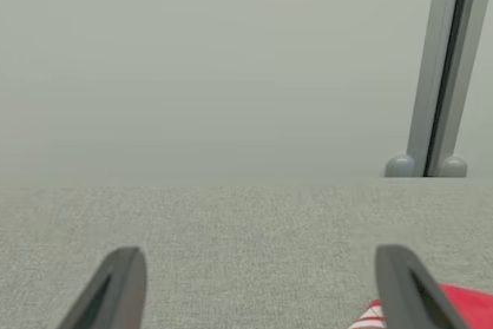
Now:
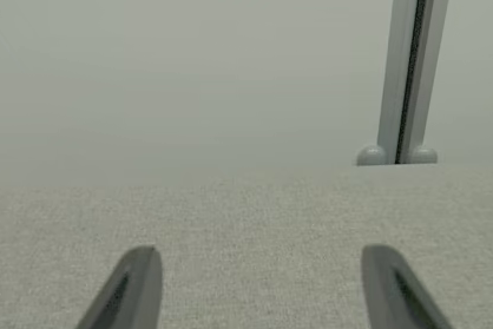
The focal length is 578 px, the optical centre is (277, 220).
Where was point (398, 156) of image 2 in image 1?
[427, 166]
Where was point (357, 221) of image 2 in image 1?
[388, 235]
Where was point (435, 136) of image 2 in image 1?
[466, 147]
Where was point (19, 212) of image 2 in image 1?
[52, 212]
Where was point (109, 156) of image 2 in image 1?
[138, 155]
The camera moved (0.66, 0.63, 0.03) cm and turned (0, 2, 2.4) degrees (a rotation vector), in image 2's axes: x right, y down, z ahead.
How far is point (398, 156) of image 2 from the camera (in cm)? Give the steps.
Same point in image 1: (427, 166)
Lens distortion: small
Without the rotation = (427, 166) rotated by (0, -2, -2.4) degrees = (403, 161)
Shift in x = 403 - 398 = 5 px, too small to triangulate
Estimated depth ≈ 84.2 cm
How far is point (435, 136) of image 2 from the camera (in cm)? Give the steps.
Same point in image 1: (466, 147)
Lens distortion: small
Without the rotation = (466, 147) rotated by (0, -2, -2.4) degrees = (441, 140)
Shift in x = 441 - 435 = 6 px, too small to triangulate
Estimated depth ≈ 80.9 cm
